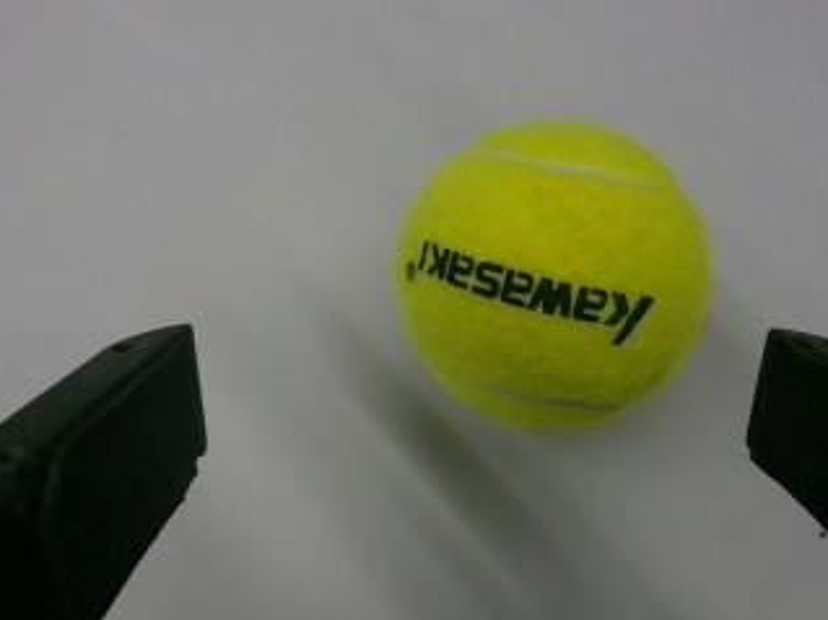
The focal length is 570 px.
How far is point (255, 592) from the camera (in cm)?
13.8
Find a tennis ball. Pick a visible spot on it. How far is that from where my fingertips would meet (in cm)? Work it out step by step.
Where the fingertips would meet: at (472, 343), depth ≈ 11.2 cm
Tennis ball: at (551, 273), depth ≈ 9.6 cm
Ahead = object depth - fingertip depth = 9.6 - 11.2 = -1.6 cm
Right of the fingertips ≈ 1.2 cm
Down from the fingertips ≈ -1.3 cm
Distance = √(ahead² + right² + down²) = √((-1.6)² + 1.2² + (-1.3)²) = 2.4 cm
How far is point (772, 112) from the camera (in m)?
0.180
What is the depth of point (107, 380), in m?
0.070
